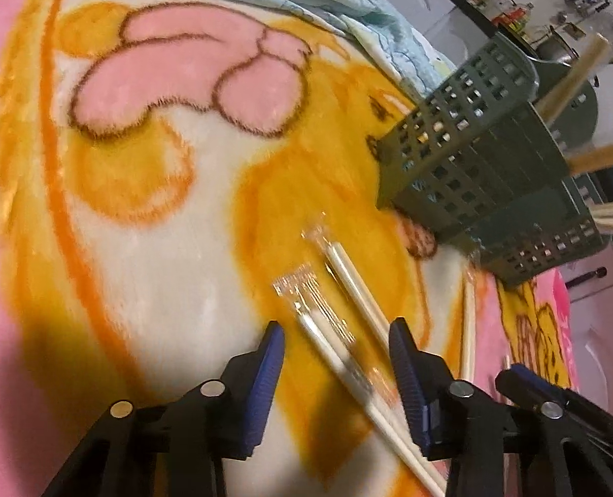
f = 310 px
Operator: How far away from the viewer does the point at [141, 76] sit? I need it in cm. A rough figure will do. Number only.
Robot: 13
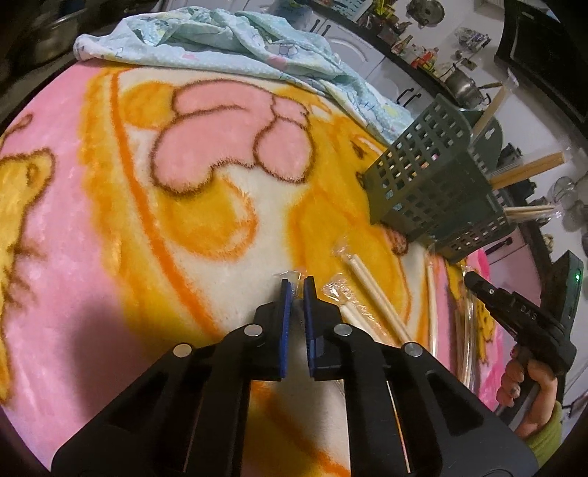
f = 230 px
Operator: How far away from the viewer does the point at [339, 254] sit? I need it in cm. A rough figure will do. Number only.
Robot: 16
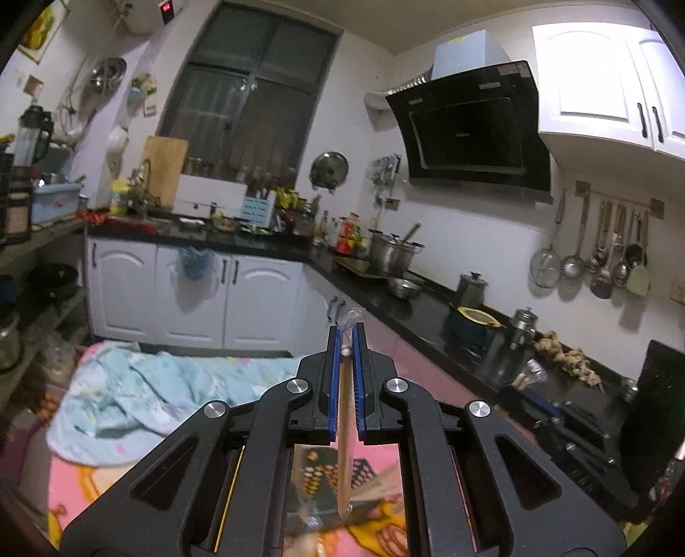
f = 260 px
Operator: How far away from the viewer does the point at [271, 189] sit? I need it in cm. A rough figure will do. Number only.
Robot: 181
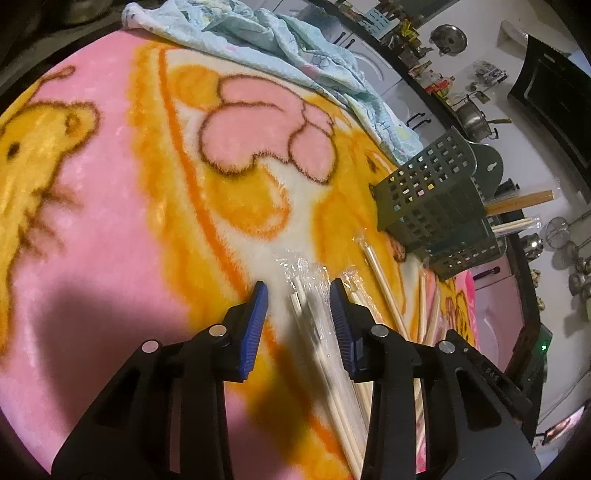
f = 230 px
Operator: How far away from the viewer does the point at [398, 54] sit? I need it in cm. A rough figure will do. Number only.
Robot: 116
